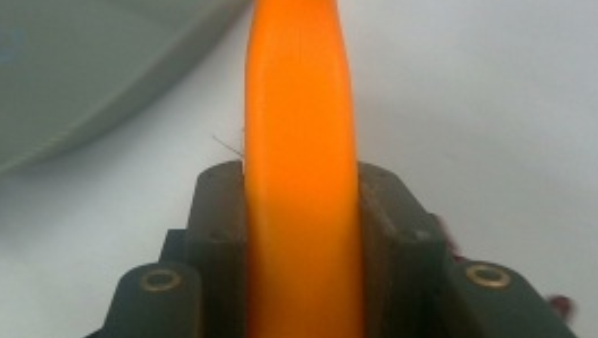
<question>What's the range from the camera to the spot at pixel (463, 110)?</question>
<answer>0.16 m</answer>
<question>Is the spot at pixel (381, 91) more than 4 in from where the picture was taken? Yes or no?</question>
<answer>yes</answer>
